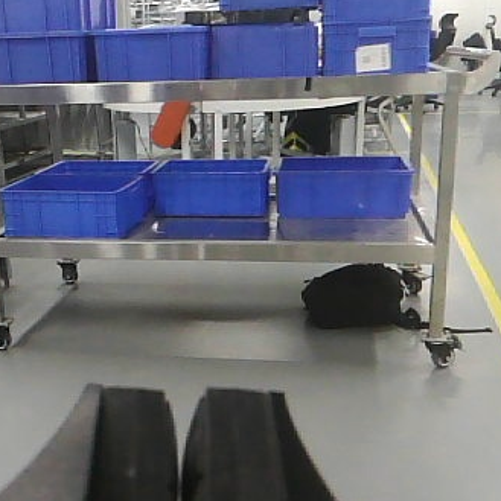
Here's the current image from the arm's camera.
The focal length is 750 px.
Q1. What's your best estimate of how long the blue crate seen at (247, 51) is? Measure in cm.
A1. Best guess, 30.2 centimeters.

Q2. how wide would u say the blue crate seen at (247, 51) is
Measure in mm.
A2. Something like 144 millimeters.

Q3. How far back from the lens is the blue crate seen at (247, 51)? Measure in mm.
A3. 2209 millimeters.

